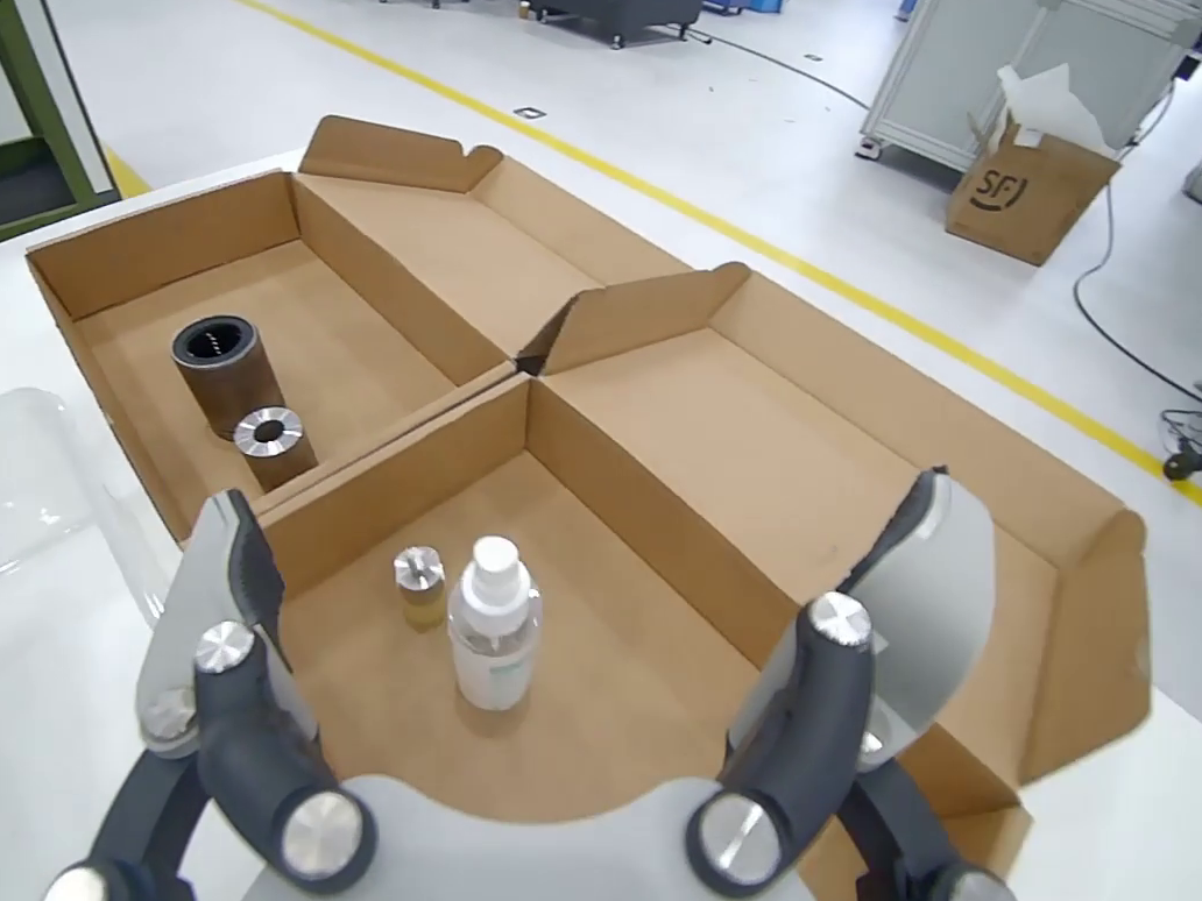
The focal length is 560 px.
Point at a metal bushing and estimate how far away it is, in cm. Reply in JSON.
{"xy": [220, 355], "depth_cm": 33.0}
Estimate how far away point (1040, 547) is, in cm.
34.5
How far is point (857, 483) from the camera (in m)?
0.35
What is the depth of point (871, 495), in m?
0.35
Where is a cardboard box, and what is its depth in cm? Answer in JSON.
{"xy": [1018, 201], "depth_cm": 160.5}
